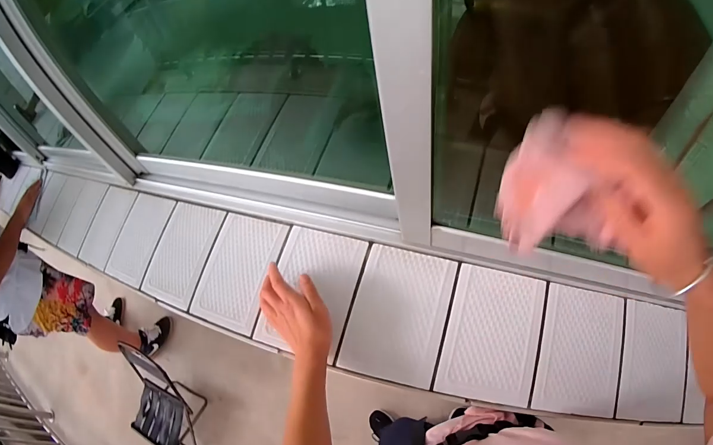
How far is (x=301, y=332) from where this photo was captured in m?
0.457

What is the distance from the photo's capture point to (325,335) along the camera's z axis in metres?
0.453

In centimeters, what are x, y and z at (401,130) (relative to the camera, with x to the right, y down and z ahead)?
(3.9, -8.3, 32.2)

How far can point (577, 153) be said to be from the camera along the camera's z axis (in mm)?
192

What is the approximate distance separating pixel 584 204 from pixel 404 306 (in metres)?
0.348

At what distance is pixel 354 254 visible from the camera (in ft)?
1.894

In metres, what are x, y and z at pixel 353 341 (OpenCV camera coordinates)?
(-0.008, 0.172, 0.516)

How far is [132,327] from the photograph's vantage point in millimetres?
1603

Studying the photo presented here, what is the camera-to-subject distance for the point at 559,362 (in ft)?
1.447

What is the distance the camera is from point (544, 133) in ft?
0.678

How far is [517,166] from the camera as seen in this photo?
0.732 ft

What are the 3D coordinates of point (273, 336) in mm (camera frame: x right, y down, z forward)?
(-134, 171, 538)

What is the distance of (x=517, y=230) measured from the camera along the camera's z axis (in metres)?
0.238
